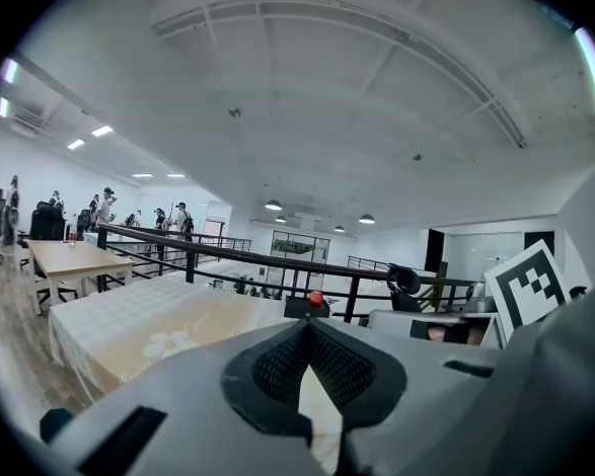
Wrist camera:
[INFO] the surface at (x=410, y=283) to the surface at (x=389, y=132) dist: 318.8 cm
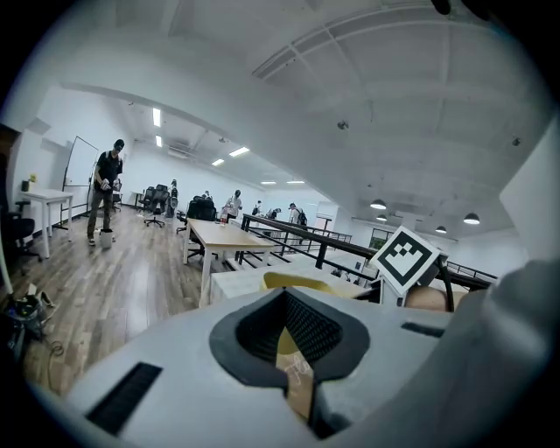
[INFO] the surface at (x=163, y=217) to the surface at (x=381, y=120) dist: 781.9 cm
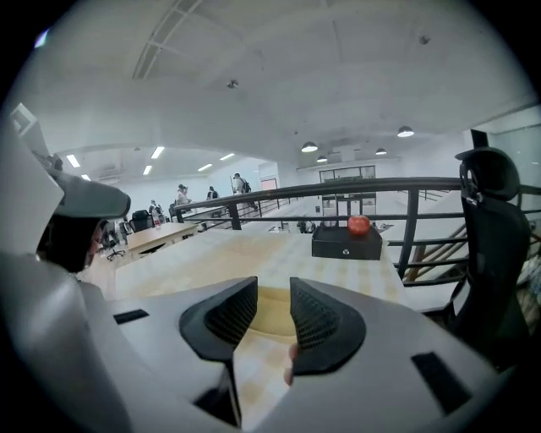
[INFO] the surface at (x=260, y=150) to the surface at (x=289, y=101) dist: 177.1 cm
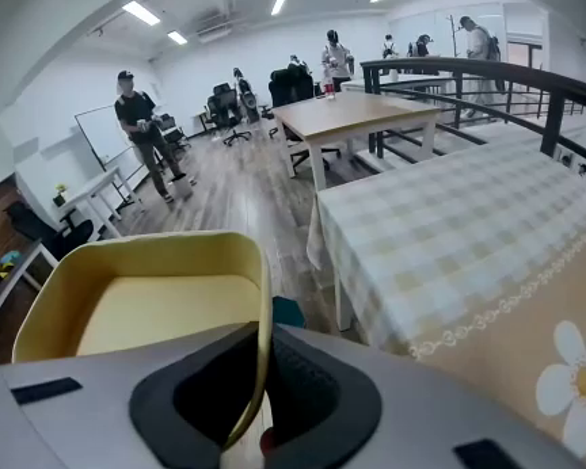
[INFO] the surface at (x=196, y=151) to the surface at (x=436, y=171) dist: 536.7 cm
